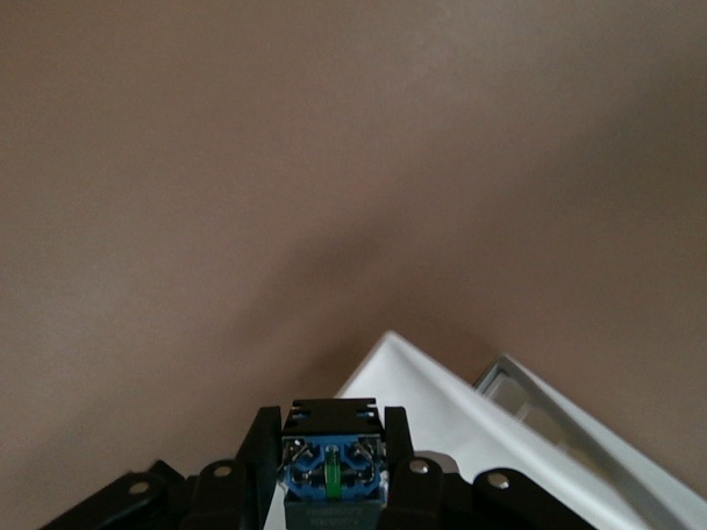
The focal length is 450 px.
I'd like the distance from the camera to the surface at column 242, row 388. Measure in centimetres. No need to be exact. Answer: approx. 46 cm
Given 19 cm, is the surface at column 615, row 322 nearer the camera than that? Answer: no
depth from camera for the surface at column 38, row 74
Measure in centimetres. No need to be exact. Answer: approx. 41 cm
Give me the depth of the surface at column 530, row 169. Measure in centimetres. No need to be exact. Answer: approx. 43 cm
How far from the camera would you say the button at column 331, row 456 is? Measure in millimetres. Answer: approx. 150 mm
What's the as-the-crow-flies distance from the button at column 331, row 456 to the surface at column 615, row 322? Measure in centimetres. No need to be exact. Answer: approx. 42 cm
